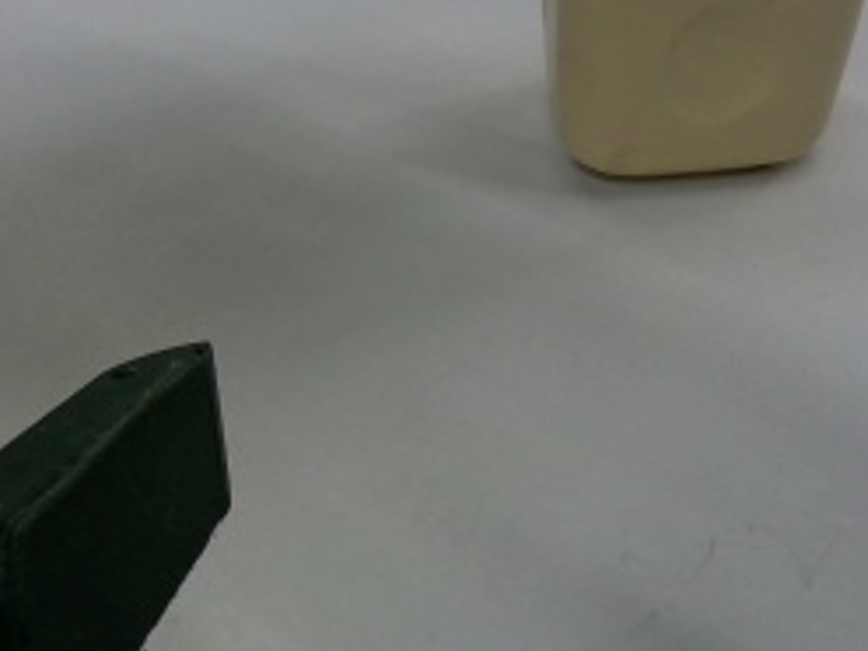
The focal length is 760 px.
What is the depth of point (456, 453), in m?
0.172
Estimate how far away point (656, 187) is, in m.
0.234
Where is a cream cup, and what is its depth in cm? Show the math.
Location: (705, 29)
Opposite edges: (547, 38), (852, 38)
Span in the image = 852 - 547 = 305 px
Actual span: about 8.2 cm
Distance from the camera = focal length * actual span / span in the image = 760 * 8.2 / 305 = 20.4 cm
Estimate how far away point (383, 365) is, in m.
0.191
